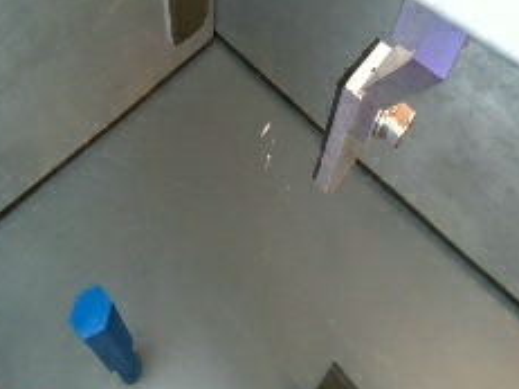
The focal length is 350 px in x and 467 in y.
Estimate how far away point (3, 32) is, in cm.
31.7
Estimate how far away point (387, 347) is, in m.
0.274
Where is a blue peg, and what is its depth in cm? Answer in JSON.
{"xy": [95, 318], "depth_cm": 18.6}
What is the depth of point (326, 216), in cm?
32.8
